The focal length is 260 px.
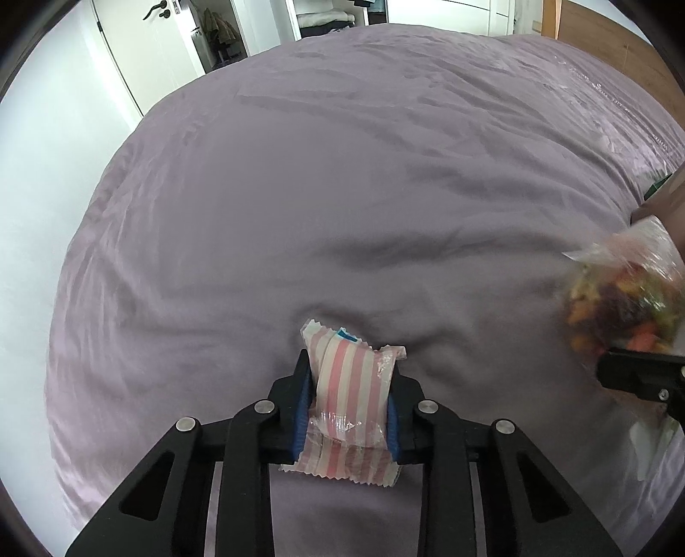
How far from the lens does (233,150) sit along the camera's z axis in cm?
21.0

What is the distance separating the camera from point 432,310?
0.389 ft

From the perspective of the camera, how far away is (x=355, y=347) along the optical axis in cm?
10.3

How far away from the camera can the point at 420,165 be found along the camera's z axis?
0.16m

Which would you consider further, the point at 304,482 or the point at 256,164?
the point at 256,164

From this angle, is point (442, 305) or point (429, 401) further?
point (442, 305)

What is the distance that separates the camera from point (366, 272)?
5.12 inches

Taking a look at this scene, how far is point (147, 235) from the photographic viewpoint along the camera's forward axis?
0.17 metres

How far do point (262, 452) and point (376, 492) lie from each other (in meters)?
0.06

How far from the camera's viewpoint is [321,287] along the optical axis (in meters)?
0.13

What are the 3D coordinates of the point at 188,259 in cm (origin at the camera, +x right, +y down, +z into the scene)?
(-10.1, -2.0, 15.0)

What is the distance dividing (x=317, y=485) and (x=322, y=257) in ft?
0.36

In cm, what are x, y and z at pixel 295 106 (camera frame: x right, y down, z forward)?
(-5.3, -20.2, 23.7)

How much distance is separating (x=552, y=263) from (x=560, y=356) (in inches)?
2.26

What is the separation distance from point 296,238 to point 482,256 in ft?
0.34

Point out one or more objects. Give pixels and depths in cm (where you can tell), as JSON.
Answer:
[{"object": "purple bed sheet", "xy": [343, 171], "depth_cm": 16.8}, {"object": "bag", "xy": [624, 296]}, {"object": "wooden headboard", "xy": [598, 39]}, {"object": "pink-and-white striped snack packet", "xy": [347, 398], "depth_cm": 9.1}]

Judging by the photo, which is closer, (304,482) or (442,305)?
(304,482)

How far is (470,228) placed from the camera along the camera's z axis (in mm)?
135
